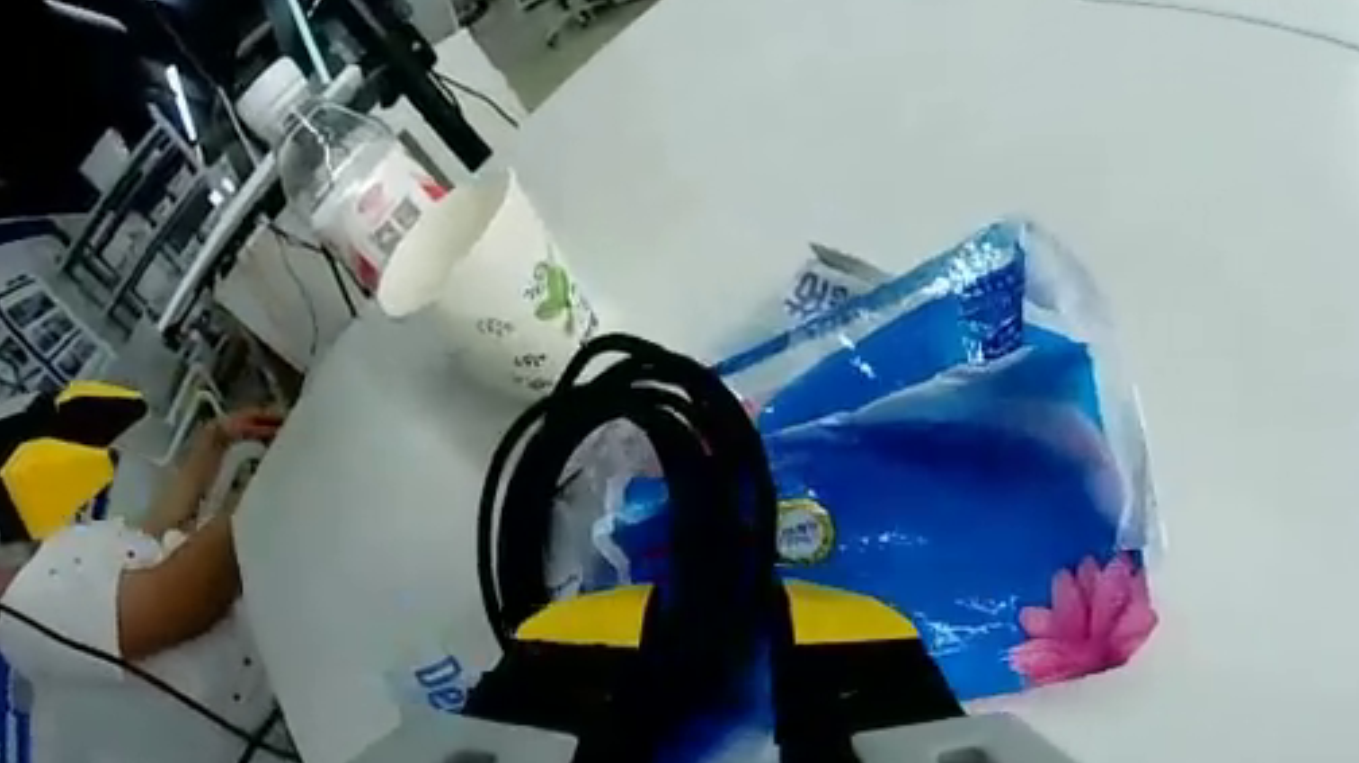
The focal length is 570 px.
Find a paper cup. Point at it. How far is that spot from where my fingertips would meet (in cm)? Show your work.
Where the fingertips would meet: at (745, 565), depth ≈ 12.8 cm
Paper cup: at (478, 268), depth ≈ 17.5 cm
Ahead = object depth - fingertip depth = 17.5 - 12.8 = 4.7 cm
Right of the fingertips ≈ -8.3 cm
Down from the fingertips ≈ -7.6 cm
Total distance = sqrt(ahead^2 + right^2 + down^2) = sqrt(4.7^2 + (-8.3)^2 + (-7.6)^2) = 12.2 cm
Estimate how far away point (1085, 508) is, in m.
0.093
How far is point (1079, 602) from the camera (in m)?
0.088
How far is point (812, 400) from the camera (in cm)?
14.5
